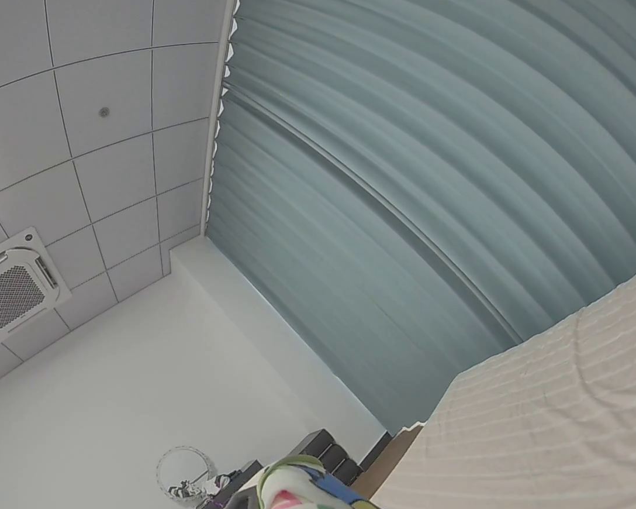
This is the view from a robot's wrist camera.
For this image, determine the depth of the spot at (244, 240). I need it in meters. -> approximately 2.875 meters
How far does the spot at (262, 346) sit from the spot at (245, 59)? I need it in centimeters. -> approximately 233.9 centimeters
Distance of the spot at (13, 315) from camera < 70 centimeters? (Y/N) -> N
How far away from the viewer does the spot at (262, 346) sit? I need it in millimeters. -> approximately 2710 millimeters
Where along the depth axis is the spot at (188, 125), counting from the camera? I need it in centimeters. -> approximately 223.5 centimeters
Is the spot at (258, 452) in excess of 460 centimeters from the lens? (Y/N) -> N
